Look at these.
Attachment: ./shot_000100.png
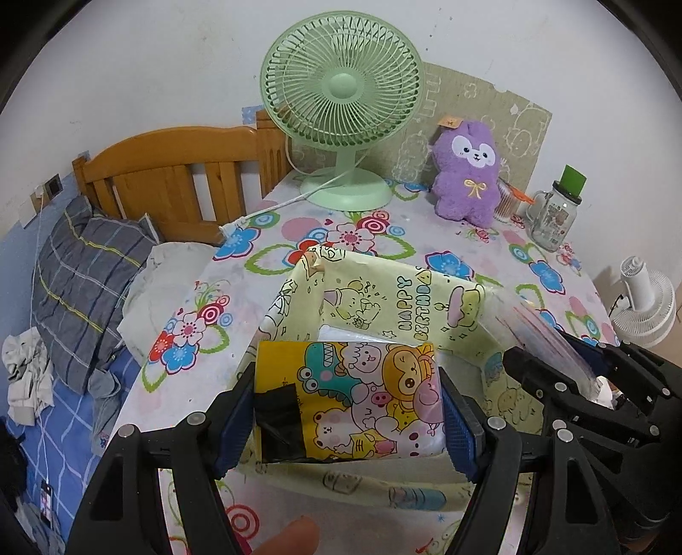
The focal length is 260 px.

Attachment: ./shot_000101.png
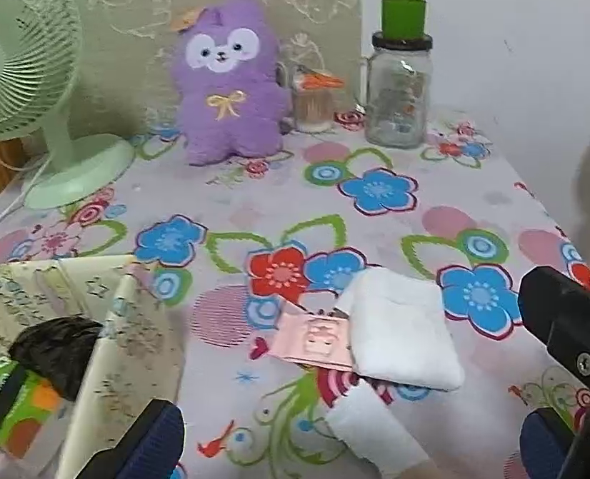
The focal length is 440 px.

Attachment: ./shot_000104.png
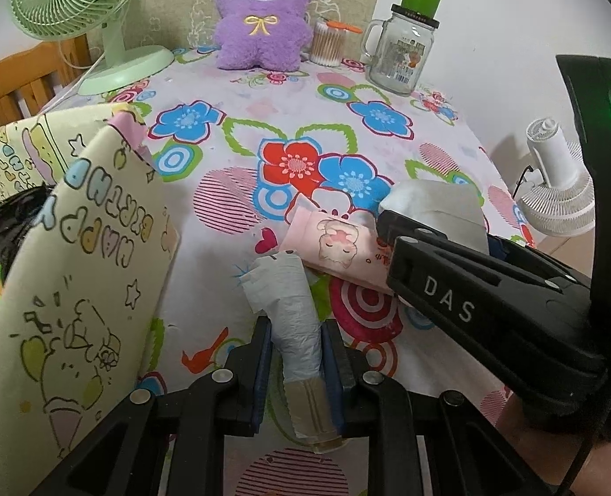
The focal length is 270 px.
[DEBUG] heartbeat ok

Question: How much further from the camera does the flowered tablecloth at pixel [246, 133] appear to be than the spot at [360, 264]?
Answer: ~6.7 cm

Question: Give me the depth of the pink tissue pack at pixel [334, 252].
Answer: ~16.2 cm

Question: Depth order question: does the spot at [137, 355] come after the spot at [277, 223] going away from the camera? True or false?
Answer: False

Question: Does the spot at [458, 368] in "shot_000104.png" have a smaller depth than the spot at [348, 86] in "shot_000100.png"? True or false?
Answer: True

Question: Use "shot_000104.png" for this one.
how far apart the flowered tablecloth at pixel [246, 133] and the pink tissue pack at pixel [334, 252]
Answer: ~14.3 cm

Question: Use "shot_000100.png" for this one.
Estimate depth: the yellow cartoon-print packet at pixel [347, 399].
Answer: ~9.2 cm

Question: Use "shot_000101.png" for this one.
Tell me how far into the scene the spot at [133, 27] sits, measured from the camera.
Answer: ~55.0 cm

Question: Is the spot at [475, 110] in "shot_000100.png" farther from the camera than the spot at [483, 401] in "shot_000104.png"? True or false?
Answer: True

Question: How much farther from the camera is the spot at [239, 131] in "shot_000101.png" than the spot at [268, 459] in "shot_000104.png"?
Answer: 40.9 cm

